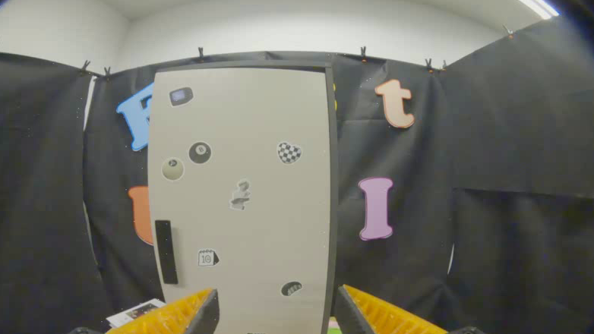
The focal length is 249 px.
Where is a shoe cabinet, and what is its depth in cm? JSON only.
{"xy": [245, 211], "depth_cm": 48.8}
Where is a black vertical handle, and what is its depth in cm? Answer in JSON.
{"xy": [166, 251], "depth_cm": 47.4}
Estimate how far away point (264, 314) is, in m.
0.523
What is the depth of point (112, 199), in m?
1.097
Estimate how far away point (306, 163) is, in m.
0.483
